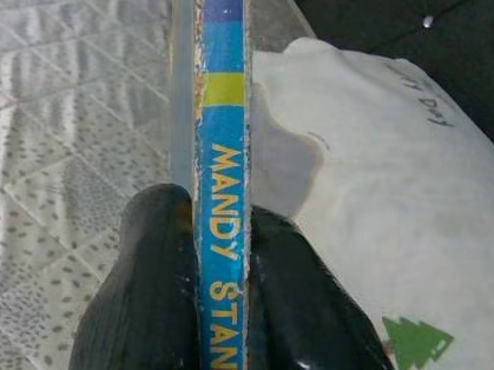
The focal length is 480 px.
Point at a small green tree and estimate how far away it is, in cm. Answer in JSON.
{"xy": [419, 342], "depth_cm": 35.8}
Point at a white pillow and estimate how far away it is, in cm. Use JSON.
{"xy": [419, 217], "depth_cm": 42.1}
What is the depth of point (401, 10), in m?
0.80
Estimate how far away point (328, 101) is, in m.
0.54
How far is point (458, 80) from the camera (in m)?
0.68
